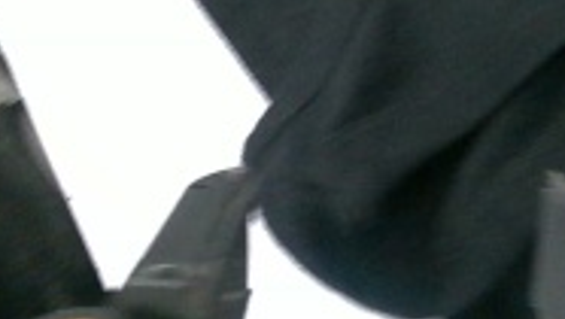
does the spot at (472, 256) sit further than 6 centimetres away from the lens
yep

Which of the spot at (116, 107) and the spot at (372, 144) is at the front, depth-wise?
spot at (372, 144)

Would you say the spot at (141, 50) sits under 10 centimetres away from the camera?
nope

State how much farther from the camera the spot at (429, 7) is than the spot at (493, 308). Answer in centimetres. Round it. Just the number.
5

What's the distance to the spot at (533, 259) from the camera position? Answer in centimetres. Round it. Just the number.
11

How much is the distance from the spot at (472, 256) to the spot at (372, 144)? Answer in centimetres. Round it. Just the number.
3

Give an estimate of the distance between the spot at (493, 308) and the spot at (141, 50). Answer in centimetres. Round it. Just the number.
14

